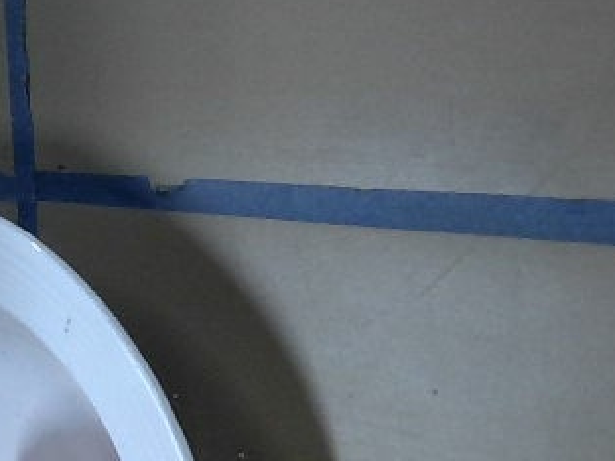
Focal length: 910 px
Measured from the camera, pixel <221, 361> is 26.5 cm away.
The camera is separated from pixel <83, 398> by 28.2 cm.
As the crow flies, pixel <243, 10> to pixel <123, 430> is 11.9 cm.
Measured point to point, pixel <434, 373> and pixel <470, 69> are 7.5 cm apart.
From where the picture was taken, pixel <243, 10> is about 24.6 cm away.
